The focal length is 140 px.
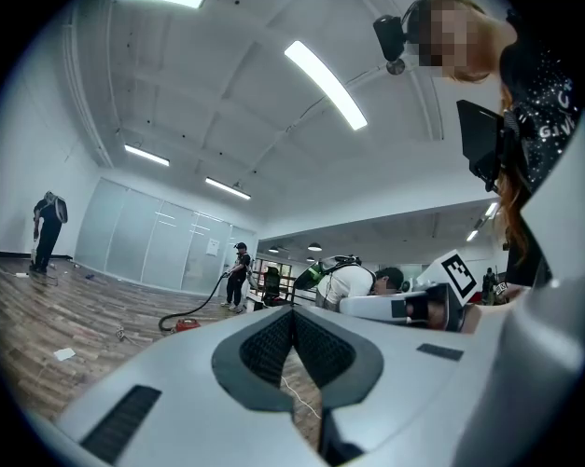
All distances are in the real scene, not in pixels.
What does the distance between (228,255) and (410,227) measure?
7401 millimetres

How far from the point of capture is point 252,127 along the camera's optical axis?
2.669 metres

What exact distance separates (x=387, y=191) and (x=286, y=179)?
294.5 centimetres

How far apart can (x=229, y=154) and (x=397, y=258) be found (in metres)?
8.265

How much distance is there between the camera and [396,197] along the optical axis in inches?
82.66

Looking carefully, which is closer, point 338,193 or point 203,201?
point 338,193

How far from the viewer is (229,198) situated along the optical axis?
4.720 meters

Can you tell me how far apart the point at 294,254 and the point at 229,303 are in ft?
14.834

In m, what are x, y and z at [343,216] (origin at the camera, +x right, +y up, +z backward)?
(1.068, 0.351, -2.829)

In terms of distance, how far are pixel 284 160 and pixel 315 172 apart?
0.953 meters

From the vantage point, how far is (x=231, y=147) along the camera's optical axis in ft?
10.649

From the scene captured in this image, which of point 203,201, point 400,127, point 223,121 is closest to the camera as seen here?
point 400,127

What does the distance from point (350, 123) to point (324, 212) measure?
6.633 ft

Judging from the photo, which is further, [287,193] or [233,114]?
[287,193]

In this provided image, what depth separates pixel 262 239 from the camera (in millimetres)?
5122

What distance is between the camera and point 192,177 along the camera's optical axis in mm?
3905

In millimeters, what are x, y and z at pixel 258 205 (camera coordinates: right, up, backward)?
(-1330, 1113, -5441)

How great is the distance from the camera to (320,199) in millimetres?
3457

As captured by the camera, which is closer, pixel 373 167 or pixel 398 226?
pixel 373 167

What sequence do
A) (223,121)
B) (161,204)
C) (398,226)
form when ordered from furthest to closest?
(398,226)
(161,204)
(223,121)

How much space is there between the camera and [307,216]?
3.655 meters

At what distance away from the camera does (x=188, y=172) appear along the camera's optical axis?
3.816m

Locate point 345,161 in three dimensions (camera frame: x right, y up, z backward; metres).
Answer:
(1.309, 1.776, -3.143)
